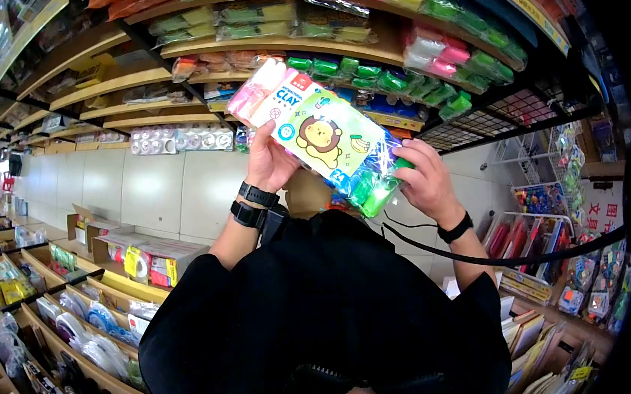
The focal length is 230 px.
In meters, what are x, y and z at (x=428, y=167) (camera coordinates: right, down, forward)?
(0.164, -0.042, 0.303)

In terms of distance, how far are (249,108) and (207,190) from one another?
1237mm

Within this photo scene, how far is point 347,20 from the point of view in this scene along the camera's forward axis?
1.245 feet

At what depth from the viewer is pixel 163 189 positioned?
1415mm

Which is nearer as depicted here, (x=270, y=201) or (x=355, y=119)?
(x=355, y=119)

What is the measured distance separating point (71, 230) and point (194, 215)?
1.383 m

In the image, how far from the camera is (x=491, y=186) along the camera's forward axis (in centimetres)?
186.1

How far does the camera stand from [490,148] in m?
1.771

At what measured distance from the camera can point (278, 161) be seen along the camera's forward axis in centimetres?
39.6

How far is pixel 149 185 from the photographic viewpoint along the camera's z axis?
4.642ft

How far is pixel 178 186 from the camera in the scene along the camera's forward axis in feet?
4.714

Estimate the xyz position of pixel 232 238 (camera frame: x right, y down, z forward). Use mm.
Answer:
(-141, 71, 374)

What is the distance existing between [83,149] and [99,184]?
1.410ft

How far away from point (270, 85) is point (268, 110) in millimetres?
48

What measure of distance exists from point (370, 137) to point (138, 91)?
987mm

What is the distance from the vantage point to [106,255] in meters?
0.999

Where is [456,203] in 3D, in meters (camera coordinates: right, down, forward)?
(0.237, 0.009, 0.336)

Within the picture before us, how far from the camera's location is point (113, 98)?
712 mm

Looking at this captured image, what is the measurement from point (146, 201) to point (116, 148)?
0.551 m
